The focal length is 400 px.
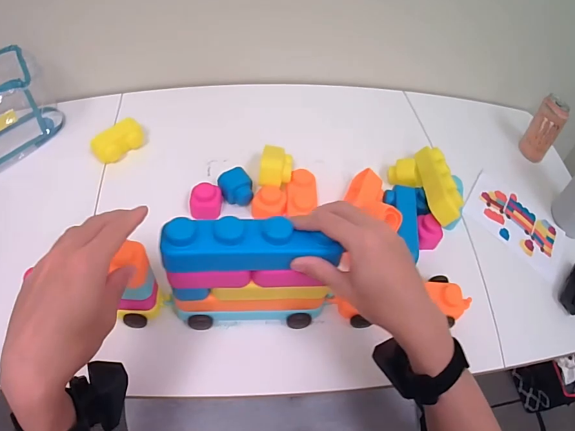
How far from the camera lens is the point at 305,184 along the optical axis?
0.589m

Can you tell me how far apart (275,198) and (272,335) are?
189 mm

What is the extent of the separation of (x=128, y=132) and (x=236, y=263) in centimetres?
38.2

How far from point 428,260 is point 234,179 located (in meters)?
0.312

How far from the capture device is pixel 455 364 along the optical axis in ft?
1.089

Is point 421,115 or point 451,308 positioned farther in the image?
point 421,115

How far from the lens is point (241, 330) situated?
1.573ft

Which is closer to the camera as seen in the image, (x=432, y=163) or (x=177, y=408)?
(x=177, y=408)

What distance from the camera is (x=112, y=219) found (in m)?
0.280

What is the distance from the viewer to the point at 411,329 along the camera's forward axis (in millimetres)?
324

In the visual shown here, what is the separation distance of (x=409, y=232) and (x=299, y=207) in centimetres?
16.1

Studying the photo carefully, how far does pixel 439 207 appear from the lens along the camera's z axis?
0.540 m

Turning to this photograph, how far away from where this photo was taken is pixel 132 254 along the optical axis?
14.85 inches

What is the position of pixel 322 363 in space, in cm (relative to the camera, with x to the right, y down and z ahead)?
(4.9, 18.3, 47.3)

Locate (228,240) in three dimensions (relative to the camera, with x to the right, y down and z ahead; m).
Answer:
(-0.055, 0.023, 0.363)

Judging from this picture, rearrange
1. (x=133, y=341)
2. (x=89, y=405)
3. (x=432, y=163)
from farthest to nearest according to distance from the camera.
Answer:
(x=432, y=163) > (x=133, y=341) > (x=89, y=405)

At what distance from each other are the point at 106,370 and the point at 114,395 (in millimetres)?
23

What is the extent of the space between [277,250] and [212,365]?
7.69 inches

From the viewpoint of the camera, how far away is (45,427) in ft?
0.658

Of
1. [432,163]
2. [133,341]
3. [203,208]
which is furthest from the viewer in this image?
[432,163]

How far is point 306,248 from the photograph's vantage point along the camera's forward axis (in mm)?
373

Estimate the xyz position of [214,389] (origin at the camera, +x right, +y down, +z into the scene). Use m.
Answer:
(-0.085, 0.212, 0.445)

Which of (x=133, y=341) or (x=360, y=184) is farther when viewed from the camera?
(x=360, y=184)
